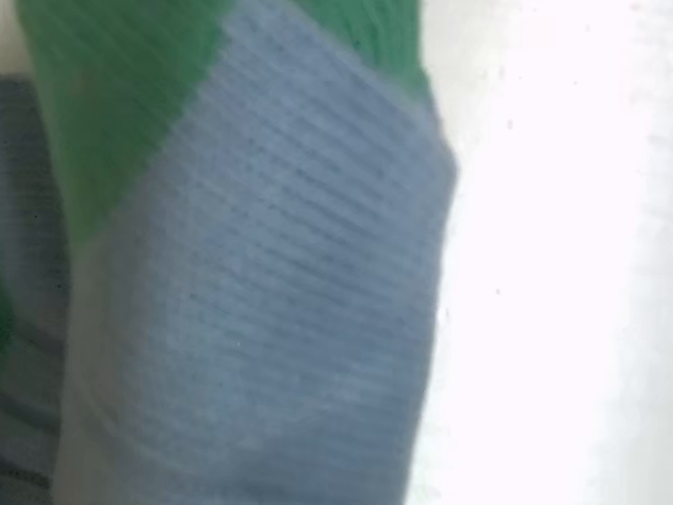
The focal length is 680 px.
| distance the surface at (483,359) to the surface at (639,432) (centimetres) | 3 |
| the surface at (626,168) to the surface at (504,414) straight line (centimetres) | 5 |
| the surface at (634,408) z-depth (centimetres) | 13 |
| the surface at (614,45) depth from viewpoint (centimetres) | 12 |
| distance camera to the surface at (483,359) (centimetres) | 12 |
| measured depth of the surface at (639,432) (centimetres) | 13 |
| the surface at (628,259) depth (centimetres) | 12 |
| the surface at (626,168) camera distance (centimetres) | 12 |
